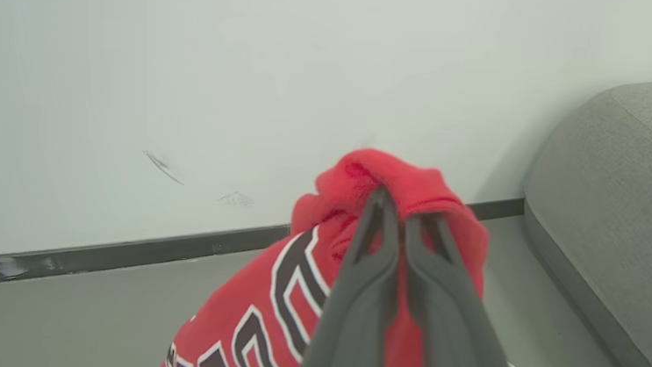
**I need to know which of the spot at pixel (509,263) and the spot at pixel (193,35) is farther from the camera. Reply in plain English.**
Comparing the spot at pixel (193,35) and the spot at pixel (509,263), the more distant object is the spot at pixel (509,263).

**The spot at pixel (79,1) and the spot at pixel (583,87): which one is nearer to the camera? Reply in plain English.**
Of the spot at pixel (79,1) and the spot at pixel (583,87), the camera is closer to the spot at pixel (79,1).

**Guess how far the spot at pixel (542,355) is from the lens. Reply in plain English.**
From the viewpoint of this photo, the spot at pixel (542,355) is 0.588m away.

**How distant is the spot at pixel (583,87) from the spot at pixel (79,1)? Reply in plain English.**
Measured in 3D, the distance from the spot at pixel (79,1) to the spot at pixel (583,87) is 0.632m.

